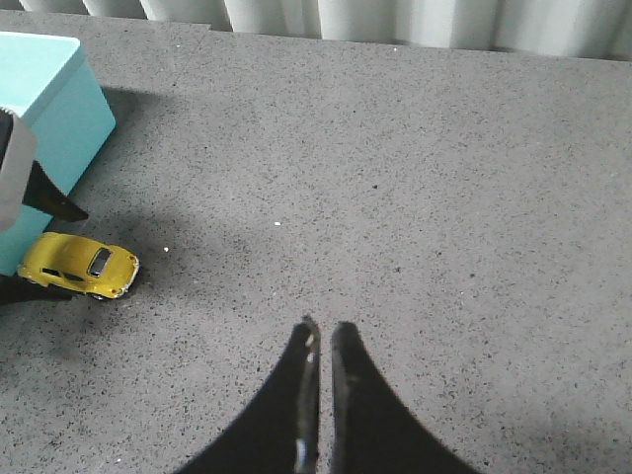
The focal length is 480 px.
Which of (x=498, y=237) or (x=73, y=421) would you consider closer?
(x=73, y=421)

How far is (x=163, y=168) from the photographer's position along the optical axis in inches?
19.86

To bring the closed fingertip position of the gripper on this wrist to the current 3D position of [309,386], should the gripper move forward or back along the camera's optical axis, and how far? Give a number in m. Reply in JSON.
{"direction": "back", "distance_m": 0.033}

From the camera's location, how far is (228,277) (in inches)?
16.60

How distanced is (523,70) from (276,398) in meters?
0.535

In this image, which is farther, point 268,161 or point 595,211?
point 268,161

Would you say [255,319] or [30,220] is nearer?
[255,319]

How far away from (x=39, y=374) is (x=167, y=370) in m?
0.105

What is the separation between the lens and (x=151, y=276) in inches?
16.97

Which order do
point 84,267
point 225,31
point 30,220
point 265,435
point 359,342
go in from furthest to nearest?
point 225,31, point 30,220, point 84,267, point 359,342, point 265,435

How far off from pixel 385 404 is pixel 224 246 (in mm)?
376

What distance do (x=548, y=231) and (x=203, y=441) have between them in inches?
12.61

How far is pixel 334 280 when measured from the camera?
40.8cm

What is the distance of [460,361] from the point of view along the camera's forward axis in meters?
0.359

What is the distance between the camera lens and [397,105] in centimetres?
51.8

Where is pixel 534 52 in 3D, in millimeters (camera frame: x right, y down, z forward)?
(243, -196, 552)

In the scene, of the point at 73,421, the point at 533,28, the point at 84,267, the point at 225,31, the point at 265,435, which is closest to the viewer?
the point at 265,435

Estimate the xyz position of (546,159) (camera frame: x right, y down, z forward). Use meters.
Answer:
(0.211, -0.062, 0.454)

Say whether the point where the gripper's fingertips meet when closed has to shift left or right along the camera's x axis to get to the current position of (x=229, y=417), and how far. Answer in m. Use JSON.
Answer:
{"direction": "left", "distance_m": 0.067}

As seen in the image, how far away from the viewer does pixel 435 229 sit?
0.425m

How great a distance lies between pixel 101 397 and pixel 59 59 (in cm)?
32.7

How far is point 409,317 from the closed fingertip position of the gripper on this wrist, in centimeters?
27.7

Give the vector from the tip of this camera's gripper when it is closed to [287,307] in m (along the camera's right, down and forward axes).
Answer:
(-0.027, 0.035, 0.282)

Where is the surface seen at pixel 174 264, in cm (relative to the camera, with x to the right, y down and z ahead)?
(-13.1, 3.4, 43.6)

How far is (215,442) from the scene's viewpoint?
0.225 feet

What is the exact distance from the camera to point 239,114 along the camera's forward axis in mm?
539

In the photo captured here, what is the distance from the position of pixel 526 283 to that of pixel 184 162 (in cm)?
34.7
